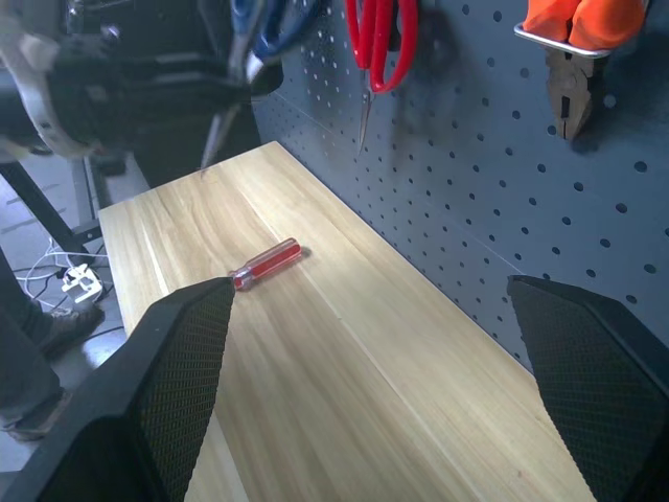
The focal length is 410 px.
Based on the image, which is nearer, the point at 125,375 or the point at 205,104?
the point at 125,375

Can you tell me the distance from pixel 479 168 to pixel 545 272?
80 mm

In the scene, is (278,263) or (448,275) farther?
(278,263)

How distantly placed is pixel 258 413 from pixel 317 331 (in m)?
0.090

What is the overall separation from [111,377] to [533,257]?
0.875 feet

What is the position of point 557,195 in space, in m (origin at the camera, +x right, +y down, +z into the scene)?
(0.131, -0.031, 0.234)

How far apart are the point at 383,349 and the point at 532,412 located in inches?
4.89

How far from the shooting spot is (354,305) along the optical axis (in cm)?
40.3

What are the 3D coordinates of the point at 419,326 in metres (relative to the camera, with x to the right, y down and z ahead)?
(0.083, 0.070, 0.374)

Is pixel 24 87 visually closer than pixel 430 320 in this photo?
Yes

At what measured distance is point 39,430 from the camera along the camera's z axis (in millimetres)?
1008

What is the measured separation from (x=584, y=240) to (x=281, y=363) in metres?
0.255

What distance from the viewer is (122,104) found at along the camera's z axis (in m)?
0.234

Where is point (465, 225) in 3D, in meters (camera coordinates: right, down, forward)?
(0.106, -0.019, 0.318)

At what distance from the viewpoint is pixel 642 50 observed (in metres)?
0.167

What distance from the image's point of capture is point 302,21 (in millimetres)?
226

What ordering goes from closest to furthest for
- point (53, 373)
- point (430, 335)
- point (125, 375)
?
point (125, 375)
point (430, 335)
point (53, 373)

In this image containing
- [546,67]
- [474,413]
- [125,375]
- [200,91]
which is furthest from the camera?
[474,413]

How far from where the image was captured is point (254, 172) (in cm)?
61.1

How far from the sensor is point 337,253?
0.457 metres

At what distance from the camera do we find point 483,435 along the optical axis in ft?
0.985

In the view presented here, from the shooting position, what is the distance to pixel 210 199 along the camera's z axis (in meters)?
0.574

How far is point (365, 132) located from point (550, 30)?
234 mm
